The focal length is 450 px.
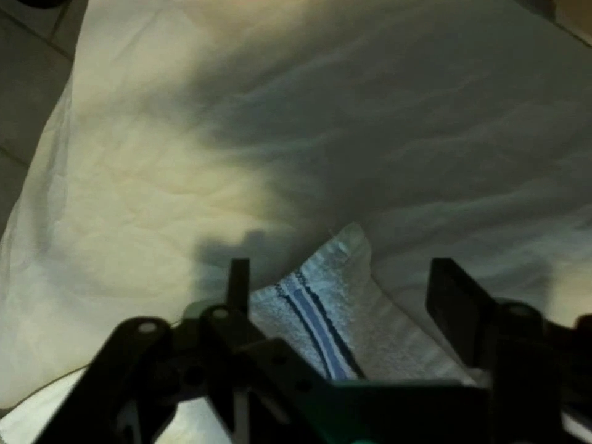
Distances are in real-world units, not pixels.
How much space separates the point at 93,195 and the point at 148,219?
3.2cm

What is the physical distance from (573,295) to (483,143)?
7.4cm

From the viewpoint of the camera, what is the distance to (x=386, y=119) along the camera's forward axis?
200 millimetres

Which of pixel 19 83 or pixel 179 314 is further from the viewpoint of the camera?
pixel 19 83

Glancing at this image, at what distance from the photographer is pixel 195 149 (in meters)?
0.207

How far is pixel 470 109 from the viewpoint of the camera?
198 mm

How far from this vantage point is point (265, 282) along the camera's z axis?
8.31 inches

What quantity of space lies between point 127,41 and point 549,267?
0.213m

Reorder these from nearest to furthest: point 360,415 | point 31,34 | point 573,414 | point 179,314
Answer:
point 360,415
point 573,414
point 179,314
point 31,34

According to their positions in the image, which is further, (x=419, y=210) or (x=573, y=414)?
(x=419, y=210)

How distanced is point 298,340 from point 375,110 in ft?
0.354

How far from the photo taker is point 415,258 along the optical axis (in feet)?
0.677

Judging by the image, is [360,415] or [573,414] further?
[573,414]

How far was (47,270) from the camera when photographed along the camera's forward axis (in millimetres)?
233

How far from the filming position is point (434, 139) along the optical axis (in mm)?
200

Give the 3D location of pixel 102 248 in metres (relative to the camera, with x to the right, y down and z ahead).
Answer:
(-0.097, 0.013, 0.221)

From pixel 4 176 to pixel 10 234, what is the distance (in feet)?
3.656

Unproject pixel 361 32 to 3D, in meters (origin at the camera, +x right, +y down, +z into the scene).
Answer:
(0.028, -0.082, 0.199)

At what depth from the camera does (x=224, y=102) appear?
0.669ft

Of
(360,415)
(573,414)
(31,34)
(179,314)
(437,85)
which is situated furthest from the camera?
(31,34)

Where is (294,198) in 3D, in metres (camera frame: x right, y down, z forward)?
(-0.001, -0.011, 0.206)

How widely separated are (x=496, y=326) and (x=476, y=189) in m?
0.094

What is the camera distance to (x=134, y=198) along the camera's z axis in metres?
0.214
